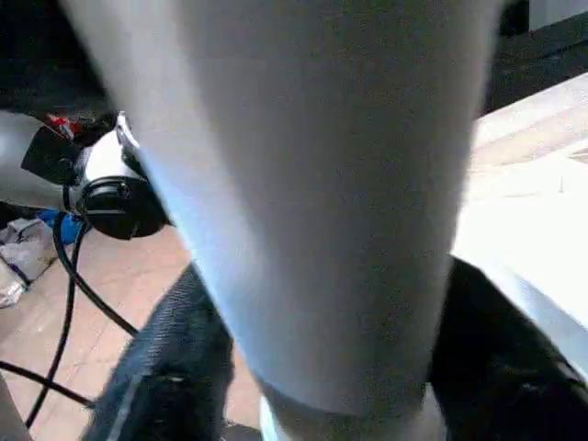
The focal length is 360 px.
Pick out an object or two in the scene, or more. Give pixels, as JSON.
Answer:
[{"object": "flat white plastic tabletop", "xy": [532, 202]}, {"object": "black cable", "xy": [78, 284]}, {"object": "tan tiled floor", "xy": [52, 339]}]

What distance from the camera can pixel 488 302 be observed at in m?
0.074

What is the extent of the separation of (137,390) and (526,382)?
65 millimetres

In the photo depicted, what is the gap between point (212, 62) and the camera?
0.036 m

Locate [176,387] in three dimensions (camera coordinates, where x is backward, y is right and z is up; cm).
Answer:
(-6.2, -2.0, -2.8)

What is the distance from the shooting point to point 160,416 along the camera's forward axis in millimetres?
58

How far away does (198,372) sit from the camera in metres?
0.066

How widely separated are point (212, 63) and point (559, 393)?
6.9 centimetres

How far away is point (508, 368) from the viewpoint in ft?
0.205

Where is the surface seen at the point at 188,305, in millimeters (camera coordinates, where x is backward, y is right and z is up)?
(-75, -21, -17)

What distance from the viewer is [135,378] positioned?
6.1 cm

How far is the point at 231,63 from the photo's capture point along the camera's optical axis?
0.118 ft

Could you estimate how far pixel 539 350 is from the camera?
0.063 m
